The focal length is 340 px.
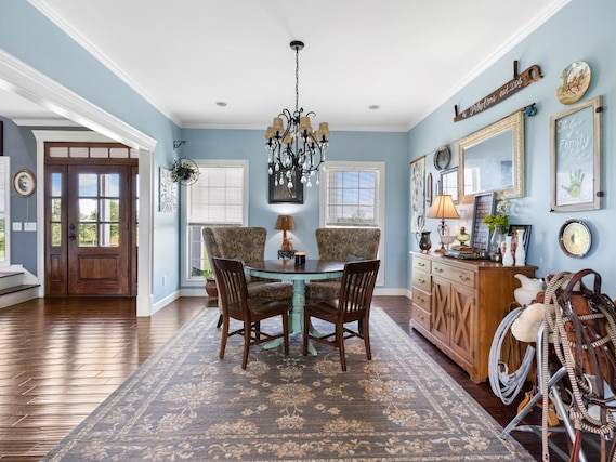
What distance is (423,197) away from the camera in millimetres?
4860

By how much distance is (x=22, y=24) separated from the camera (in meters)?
2.36

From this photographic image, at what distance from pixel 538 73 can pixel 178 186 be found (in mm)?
4765

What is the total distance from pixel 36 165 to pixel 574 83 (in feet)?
21.8

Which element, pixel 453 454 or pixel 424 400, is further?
pixel 424 400

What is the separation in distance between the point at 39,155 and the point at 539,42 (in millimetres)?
6439

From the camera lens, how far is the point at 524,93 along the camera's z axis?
2772 mm

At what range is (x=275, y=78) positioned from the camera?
3.78 meters

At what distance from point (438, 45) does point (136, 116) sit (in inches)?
132

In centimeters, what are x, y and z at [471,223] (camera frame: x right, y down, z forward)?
(172, -8, 359)

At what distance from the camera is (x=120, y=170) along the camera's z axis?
535cm

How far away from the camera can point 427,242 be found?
377 centimetres

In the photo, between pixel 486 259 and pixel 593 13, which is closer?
pixel 593 13

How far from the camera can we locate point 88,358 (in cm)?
297

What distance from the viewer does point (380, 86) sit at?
3.96 meters

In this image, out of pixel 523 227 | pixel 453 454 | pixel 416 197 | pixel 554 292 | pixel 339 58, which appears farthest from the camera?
pixel 416 197

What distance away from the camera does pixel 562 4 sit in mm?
2352

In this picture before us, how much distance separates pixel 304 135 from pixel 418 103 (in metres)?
2.29

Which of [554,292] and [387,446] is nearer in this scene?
[554,292]

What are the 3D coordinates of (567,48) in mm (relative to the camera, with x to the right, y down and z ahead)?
(1778, -1251, 2321)

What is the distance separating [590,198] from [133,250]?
5.58 meters

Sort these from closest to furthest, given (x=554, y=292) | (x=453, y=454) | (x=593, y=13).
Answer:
(x=554, y=292), (x=453, y=454), (x=593, y=13)

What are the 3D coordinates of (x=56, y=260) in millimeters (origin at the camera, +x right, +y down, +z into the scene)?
(-3862, 449, 5319)
